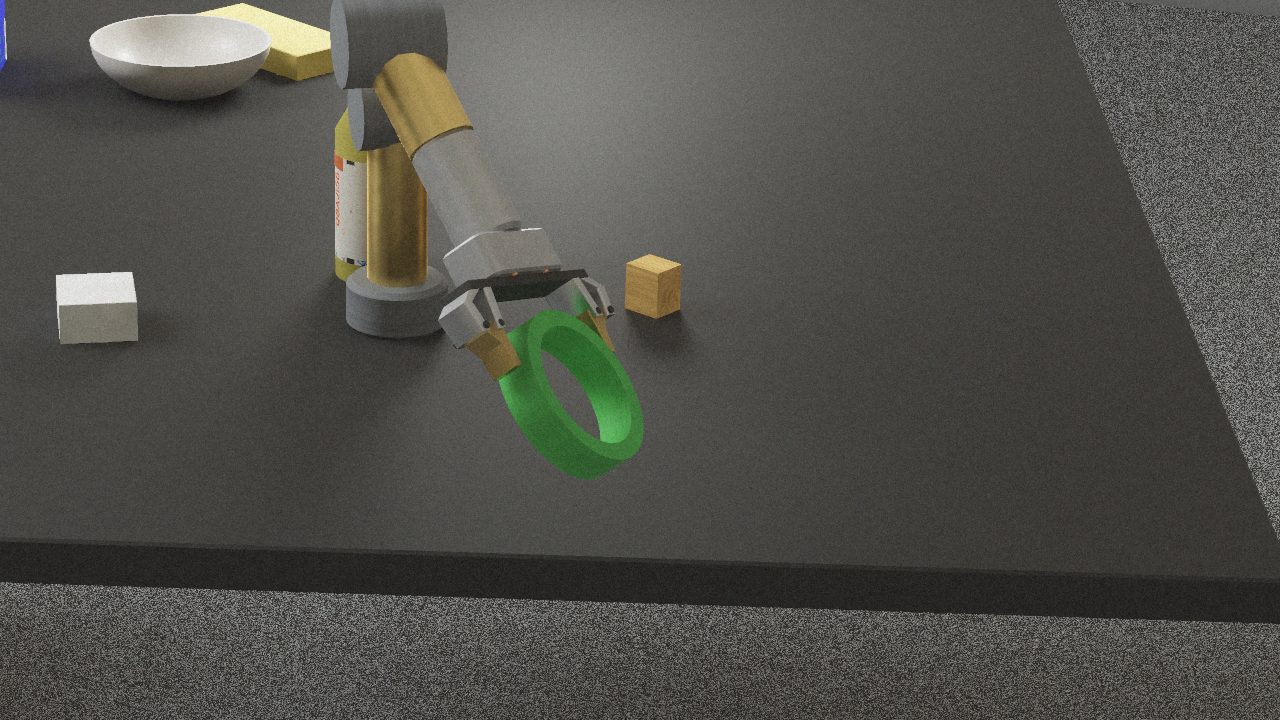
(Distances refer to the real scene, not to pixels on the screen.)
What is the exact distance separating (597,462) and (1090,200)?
0.84 m

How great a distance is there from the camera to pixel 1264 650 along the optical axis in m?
3.47

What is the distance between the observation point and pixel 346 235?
228.7 centimetres

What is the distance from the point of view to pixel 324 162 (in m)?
2.54

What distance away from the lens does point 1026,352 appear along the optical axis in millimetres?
2218

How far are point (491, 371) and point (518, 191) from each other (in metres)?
0.73

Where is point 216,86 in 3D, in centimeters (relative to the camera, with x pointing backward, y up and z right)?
(-265.0, 22.7, -35.1)

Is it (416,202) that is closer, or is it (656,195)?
(416,202)

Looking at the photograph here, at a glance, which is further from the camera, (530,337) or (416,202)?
(416,202)

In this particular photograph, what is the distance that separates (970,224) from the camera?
245.8 cm

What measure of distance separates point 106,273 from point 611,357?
0.52m

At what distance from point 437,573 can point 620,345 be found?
0.35m

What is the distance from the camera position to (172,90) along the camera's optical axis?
104.00 inches

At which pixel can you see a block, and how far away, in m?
(653, 286), 2.247 m

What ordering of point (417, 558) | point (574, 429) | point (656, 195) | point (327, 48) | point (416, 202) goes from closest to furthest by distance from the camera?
point (574, 429) < point (417, 558) < point (416, 202) < point (656, 195) < point (327, 48)

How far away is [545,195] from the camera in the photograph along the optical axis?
2487mm

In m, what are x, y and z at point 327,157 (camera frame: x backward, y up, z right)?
(-2.555, 0.162, -0.250)

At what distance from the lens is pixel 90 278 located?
7.253ft
